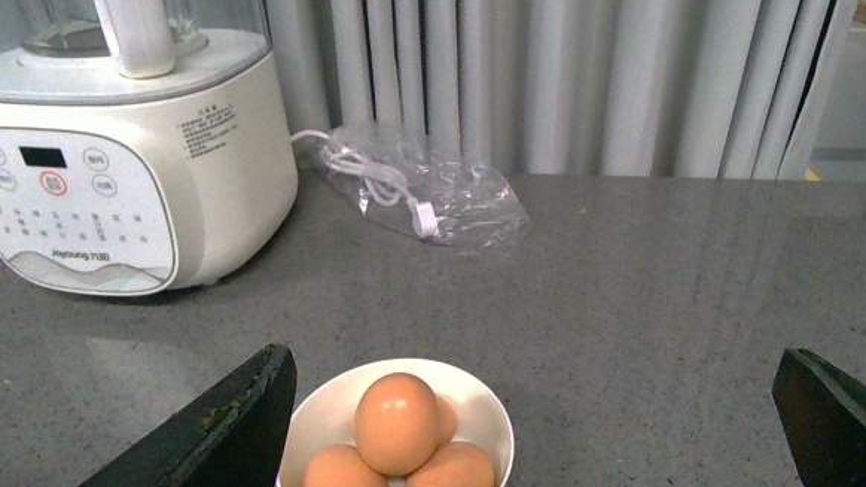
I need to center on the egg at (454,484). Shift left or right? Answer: left
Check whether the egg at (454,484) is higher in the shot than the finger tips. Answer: no
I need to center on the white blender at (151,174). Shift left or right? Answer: left
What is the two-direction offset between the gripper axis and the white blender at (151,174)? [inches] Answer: left: 8.9 inches / down: 3.7 inches
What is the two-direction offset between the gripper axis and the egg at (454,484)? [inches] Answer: left: 0.8 inches / down: 6.9 inches
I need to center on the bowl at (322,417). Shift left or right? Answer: left
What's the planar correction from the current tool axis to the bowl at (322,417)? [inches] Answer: left: 3.7 inches / down: 7.1 inches
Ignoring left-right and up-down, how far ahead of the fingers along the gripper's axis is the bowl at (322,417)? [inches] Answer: approximately 6.0 inches
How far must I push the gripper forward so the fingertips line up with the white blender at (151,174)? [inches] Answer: approximately 11.1 inches
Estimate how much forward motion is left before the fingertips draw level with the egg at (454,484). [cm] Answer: approximately 10.7 centimetres
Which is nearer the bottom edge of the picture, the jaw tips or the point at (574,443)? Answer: the point at (574,443)
